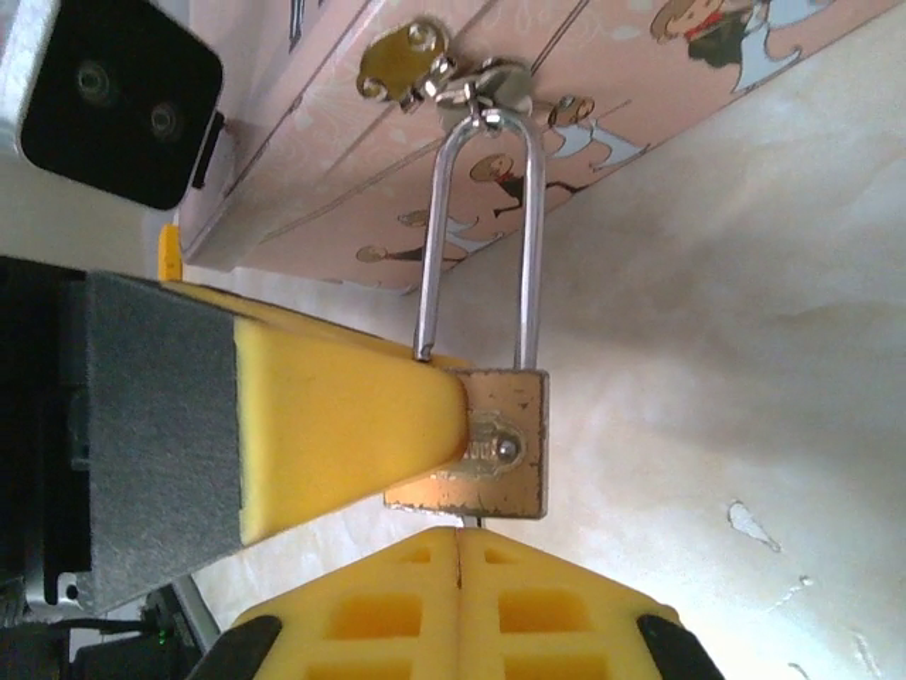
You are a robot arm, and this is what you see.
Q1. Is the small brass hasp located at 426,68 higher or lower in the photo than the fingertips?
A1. higher

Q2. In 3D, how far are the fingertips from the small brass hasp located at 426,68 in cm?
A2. approx 8.8 centimetres

